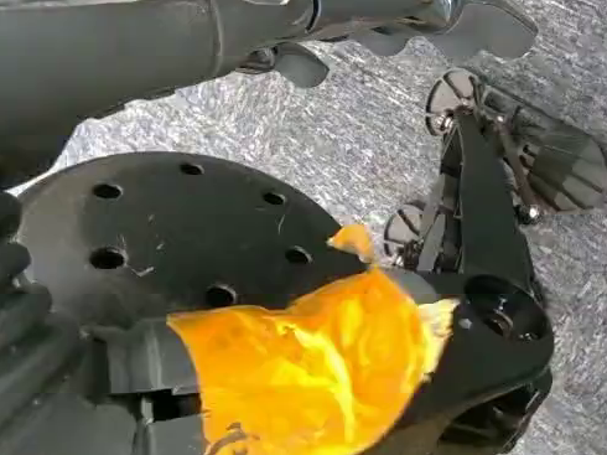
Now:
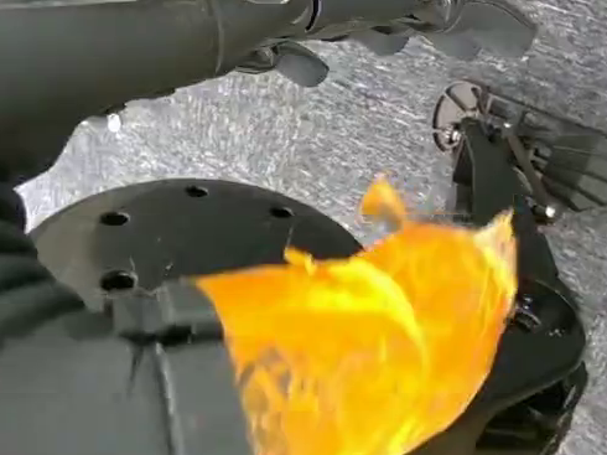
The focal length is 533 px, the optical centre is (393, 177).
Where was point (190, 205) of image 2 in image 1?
[184, 182]
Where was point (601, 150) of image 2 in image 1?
[589, 154]
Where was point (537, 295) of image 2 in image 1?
[512, 296]
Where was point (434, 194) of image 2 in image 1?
[419, 176]
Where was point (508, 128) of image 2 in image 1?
[501, 121]
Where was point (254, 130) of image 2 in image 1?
[245, 92]
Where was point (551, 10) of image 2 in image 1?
[558, 8]
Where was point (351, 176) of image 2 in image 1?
[338, 149]
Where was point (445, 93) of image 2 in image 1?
[442, 78]
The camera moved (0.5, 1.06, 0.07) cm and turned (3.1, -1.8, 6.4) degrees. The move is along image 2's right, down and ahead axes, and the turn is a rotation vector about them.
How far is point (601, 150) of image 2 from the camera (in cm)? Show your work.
Match in image 1: (589, 154)
Lens distortion: small
With the camera's turn undone = (589, 154) rotated by (-3.1, 1.8, -6.4) degrees = (606, 160)
Shift in y = 160 - 150 = 10 px
Pixels from centre = 160 - 177 = -17 px
Depth = (focal length * move down - pixels from centre * move ahead) / shift = (533 * 1.06 - (-17) * 0.07) / 10 = (564.98 - (-1.19)) / 10 = 566.17 / 10 = 56.6 cm
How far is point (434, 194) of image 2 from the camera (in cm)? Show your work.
Match in image 1: (419, 176)
Lens distortion: small
With the camera's turn undone = (419, 176) rotated by (-3.1, 1.8, -6.4) degrees = (437, 201)
Shift in y = 201 - 194 = 7 px, too small to triangulate
Estimated depth: about 70.4 cm
